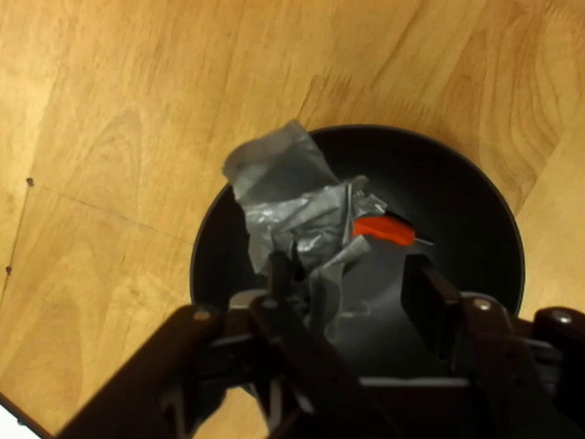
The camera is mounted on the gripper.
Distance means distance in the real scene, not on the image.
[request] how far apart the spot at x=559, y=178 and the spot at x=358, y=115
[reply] 134 millimeters
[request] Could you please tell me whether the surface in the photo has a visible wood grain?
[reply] Yes, the surface has a visible wood grain.
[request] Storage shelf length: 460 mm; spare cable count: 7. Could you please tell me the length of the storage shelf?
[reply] The storage shelf is 460 mm long.
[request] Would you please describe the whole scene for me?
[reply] A round black bowl sits on a light wooden surface, seen from above. In and over it are a crumpled piece of silvery-grey material and a small bright orange object with a thin metallic tip. Dark gripper fingers reach in from the bottom of the photo.
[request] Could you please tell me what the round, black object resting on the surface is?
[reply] It appears to be a black bowl or a similar round dish.
